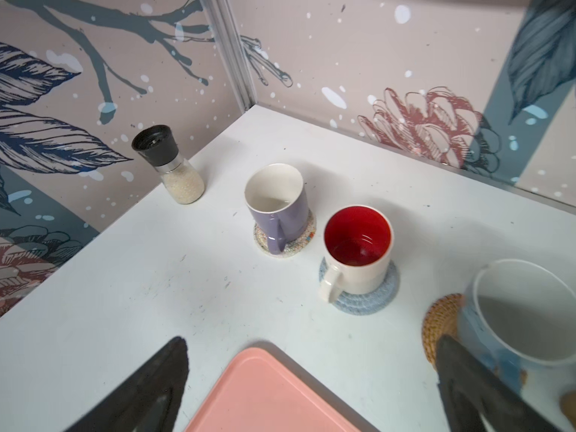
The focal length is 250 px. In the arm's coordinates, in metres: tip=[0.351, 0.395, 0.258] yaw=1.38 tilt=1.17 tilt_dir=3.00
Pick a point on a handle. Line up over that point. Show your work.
Handle: pixel (331, 290)
Where the gripper would land: (334, 404)
Offset right in the picture ≈ 0.003 m
Offset up in the picture ≈ 0.094 m
Picture right, in the arm's axes = (cos(yaw), sin(yaw)) = (cos(1.38), sin(1.38)) = (0.190, 0.982)
Picture up, in the arm's axes = (-sin(yaw), cos(yaw)) = (-0.982, 0.190)
Move = offset right × picture right + offset up × picture up = 0.003 × (0.190, 0.982) + 0.094 × (-0.982, 0.190) = (-0.092, 0.021) m
Target = tip + move = (0.351, 0.395) + (-0.092, 0.021) = (0.259, 0.416) m
Distance to move = √((-0.092)² + 0.021²) = 0.094 m
Lined up already (within 0.02 m)? 0.094 ≥ 0.02, so no
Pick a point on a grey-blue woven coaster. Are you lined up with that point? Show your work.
Grey-blue woven coaster: pixel (356, 304)
Where the gripper would land: (334, 404)
Offset right in the picture ≈ 0.035 m
Offset up in the picture ≈ 0.099 m
Picture right, in the arm's axes = (cos(yaw), sin(yaw)) = (cos(1.38), sin(1.38)) = (0.190, 0.982)
Picture up, in the arm's axes = (-sin(yaw), cos(yaw)) = (-0.982, 0.190)
Move = offset right × picture right + offset up × picture up = 0.035 × (0.190, 0.982) + 0.099 × (-0.982, 0.190) = (-0.091, 0.053) m
Target = tip + move = (0.351, 0.395) + (-0.091, 0.053) = (0.260, 0.448) m
Distance to move = √((-0.091)² + 0.053²) = 0.105 m
Lined up (within 0.02 m)? 0.105 ≥ 0.02, so no
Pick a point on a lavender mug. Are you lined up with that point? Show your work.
Lavender mug: pixel (281, 193)
Where the gripper would land: (334, 404)
Offset right in the picture ≈ -0.072 m
Offset up in the picture ≈ 0.255 m
Picture right, in the arm's axes = (cos(yaw), sin(yaw)) = (cos(1.38), sin(1.38)) = (0.190, 0.982)
Picture up, in the arm's axes = (-sin(yaw), cos(yaw)) = (-0.982, 0.190)
Move = offset right × picture right + offset up × picture up = -0.072 × (0.190, 0.982) + 0.255 × (-0.982, 0.190) = (-0.264, -0.022) m
Target = tip + move = (0.351, 0.395) + (-0.264, -0.022) = (0.087, 0.373) m
Distance to move = √((-0.264)² + (-0.022)²) = 0.265 m
Lined up (within 0.02 m)? 0.265 ≥ 0.02, so no
